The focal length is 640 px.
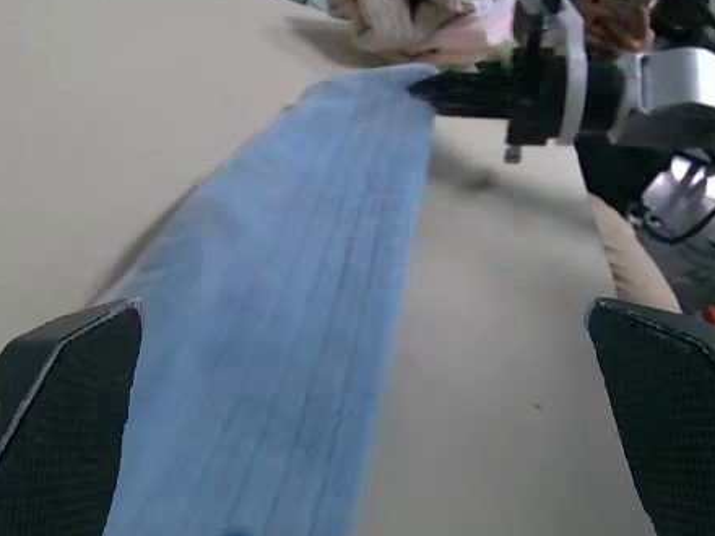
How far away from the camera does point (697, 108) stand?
40.3 cm

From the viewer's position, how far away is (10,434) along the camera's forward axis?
0.060m

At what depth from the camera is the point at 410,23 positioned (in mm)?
639

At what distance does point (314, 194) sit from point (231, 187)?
0.150ft

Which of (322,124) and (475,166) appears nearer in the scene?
(322,124)

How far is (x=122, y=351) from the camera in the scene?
0.091 metres

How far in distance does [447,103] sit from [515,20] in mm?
71

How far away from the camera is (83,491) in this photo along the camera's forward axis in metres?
0.075

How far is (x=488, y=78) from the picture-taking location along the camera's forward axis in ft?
1.395

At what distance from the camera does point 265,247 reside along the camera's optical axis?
0.279 metres

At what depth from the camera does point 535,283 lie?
381 millimetres

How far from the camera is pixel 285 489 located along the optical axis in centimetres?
19.1

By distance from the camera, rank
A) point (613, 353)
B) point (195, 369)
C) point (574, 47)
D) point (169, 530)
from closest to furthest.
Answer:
point (613, 353)
point (169, 530)
point (195, 369)
point (574, 47)

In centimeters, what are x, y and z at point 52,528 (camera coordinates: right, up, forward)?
(-3.3, -2.9, 6.7)

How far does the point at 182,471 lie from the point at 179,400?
0.027 m

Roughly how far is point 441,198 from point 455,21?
28.3 cm

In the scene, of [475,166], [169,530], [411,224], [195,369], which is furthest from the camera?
[475,166]

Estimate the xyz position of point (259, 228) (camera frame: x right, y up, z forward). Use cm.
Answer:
(-4.5, 1.8, 28.8)

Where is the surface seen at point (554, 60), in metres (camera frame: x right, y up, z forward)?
(0.123, 0.131, 0.409)

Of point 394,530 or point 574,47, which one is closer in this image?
point 394,530

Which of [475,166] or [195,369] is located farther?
[475,166]

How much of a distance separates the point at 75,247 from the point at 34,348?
208 millimetres
